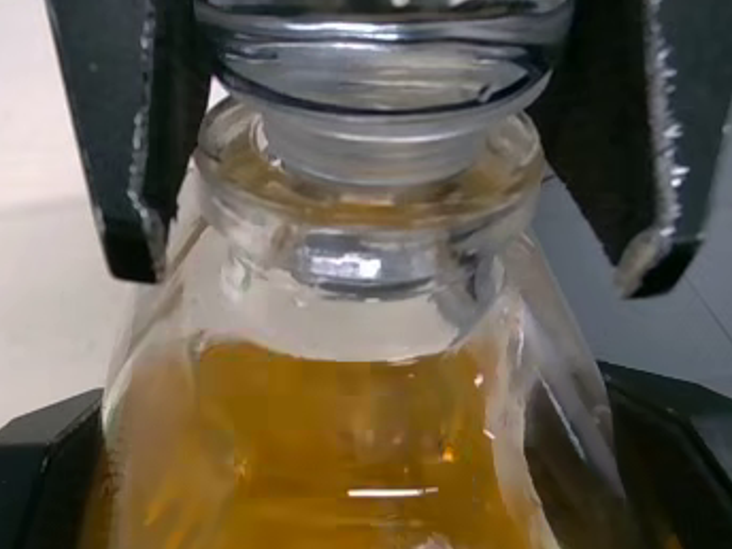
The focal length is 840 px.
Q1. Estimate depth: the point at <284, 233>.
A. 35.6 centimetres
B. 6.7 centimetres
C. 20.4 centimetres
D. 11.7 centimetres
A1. B. 6.7 centimetres

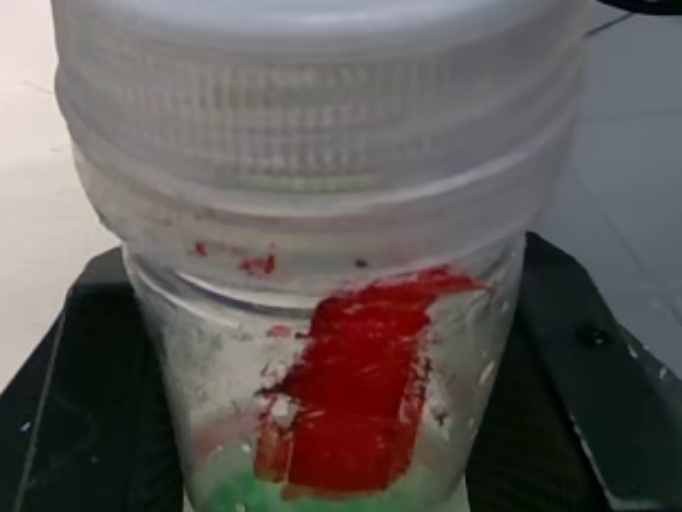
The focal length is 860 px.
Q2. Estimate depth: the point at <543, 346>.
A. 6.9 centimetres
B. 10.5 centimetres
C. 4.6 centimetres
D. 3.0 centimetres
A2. A. 6.9 centimetres

